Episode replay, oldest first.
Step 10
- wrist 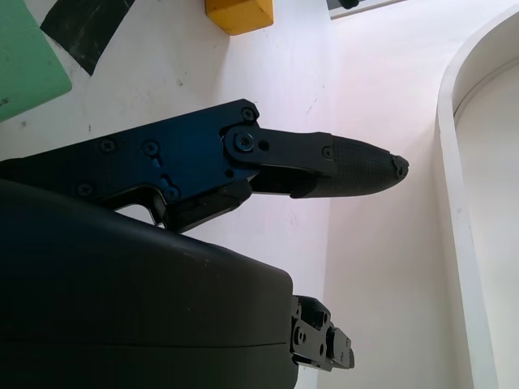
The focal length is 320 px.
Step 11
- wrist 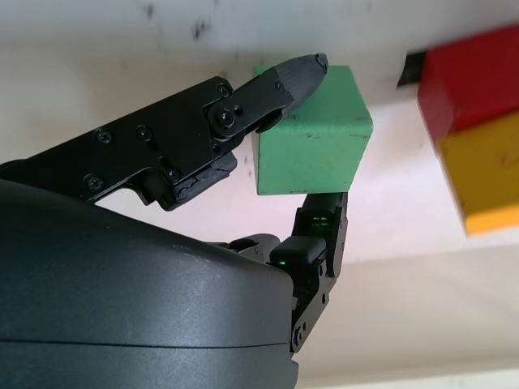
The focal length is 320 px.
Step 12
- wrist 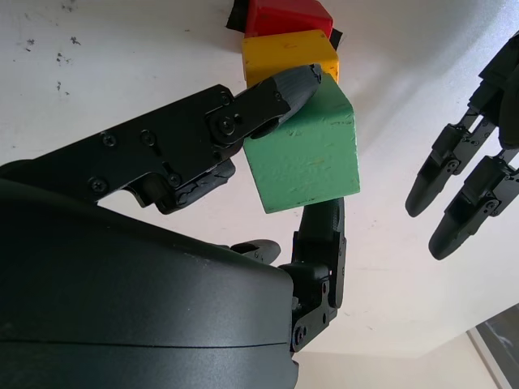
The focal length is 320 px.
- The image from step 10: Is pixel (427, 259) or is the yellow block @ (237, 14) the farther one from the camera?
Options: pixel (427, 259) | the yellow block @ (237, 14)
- pixel (427, 259)
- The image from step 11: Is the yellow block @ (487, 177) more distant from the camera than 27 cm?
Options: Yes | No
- No
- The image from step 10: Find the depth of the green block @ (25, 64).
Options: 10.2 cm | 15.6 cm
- 10.2 cm
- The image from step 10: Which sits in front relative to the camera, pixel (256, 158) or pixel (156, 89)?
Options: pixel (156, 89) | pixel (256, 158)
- pixel (256, 158)
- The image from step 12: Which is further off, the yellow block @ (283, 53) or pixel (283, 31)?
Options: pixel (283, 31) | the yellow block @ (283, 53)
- pixel (283, 31)
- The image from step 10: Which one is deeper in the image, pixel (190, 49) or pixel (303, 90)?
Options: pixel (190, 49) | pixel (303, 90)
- pixel (303, 90)
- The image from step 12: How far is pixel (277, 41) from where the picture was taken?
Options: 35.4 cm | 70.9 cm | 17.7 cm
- 17.7 cm
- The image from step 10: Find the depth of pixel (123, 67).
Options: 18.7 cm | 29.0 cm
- 18.7 cm
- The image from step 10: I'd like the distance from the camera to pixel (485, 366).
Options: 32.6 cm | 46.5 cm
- 46.5 cm
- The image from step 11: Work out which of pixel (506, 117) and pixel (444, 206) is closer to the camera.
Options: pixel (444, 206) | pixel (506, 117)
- pixel (506, 117)
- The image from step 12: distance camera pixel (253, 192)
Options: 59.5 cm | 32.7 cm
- 32.7 cm
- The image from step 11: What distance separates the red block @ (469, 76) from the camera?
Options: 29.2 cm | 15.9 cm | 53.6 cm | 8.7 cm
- 15.9 cm
